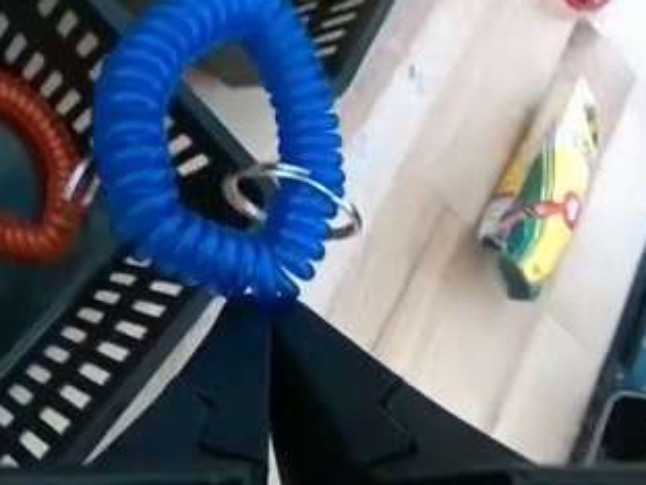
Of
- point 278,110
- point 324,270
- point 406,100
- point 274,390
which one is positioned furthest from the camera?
point 406,100

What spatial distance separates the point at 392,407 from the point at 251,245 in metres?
0.036

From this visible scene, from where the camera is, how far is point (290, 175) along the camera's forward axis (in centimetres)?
10.5

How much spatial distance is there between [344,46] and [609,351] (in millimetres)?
211

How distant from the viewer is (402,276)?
26.6 centimetres

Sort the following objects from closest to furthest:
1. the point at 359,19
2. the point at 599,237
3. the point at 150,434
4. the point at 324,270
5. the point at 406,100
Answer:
the point at 150,434 < the point at 359,19 < the point at 324,270 < the point at 406,100 < the point at 599,237

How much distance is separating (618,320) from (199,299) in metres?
0.242

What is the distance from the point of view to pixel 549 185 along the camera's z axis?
0.896 ft

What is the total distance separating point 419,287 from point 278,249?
175 millimetres

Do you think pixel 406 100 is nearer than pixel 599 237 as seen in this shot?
Yes

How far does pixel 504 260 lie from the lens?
0.871 ft

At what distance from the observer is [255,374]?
0.078 meters

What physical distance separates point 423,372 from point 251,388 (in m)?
0.201

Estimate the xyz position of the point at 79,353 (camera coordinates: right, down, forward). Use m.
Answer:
(-0.062, 0.029, 0.166)

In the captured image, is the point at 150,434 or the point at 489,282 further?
the point at 489,282

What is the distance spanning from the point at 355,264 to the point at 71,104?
12.0 centimetres

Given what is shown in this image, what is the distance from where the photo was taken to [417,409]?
0.237 ft

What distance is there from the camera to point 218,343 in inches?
3.40

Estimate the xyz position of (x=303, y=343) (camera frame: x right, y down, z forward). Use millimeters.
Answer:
(-3, 13, 88)

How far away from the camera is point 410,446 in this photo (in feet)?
0.212

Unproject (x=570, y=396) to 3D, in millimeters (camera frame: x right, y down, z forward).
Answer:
(103, 65, 314)

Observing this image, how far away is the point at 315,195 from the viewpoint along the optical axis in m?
0.106

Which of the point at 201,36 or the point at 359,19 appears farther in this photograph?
the point at 359,19
